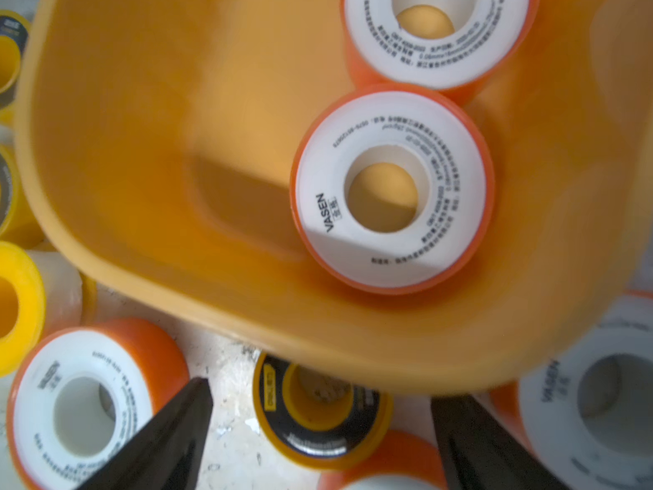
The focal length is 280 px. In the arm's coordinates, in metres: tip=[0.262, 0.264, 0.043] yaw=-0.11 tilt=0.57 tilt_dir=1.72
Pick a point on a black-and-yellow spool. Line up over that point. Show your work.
Black-and-yellow spool: pixel (318, 418)
Going straight down, the gripper lands at: (313, 387)
Gap right in the picture ≈ 0.000 m
Gap up in the picture ≈ -0.018 m
Picture right, in the arm's axes = (cos(yaw), sin(yaw)) = (cos(-0.11), sin(-0.11)) = (0.994, -0.110)
Picture up, in the arm's axes = (-sin(yaw), cos(yaw)) = (0.110, 0.994)
Move = gap right × picture right + gap up × picture up = 0.000 × (0.994, -0.110) + (-0.018) × (0.110, 0.994) = (-0.002, -0.018) m
Target = tip + move = (0.262, 0.264) + (-0.002, -0.018) = (0.260, 0.246) m
Length of the move = √((-0.002)² + (-0.018)²) = 0.018 m
Lined up to begin with (within 0.02 m)? 0.018 < 0.02, so yes
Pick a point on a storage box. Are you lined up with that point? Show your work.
Storage box: pixel (142, 131)
Going straight down, the gripper lands at: (313, 387)
Gap right in the picture ≈ -0.070 m
Gap up in the picture ≈ 0.090 m
Picture right, in the arm's axes = (cos(yaw), sin(yaw)) = (cos(-0.11), sin(-0.11)) = (0.994, -0.110)
Picture up, in the arm's axes = (-sin(yaw), cos(yaw)) = (0.110, 0.994)
Move = gap right × picture right + gap up × picture up = -0.070 × (0.994, -0.110) + 0.090 × (0.110, 0.994) = (-0.060, 0.097) m
Target = tip + move = (0.262, 0.264) + (-0.060, 0.097) = (0.202, 0.361) m
Length of the move = √((-0.060)² + 0.097²) = 0.114 m
Lined up (within 0.02 m)? 0.114 ≥ 0.02, so no
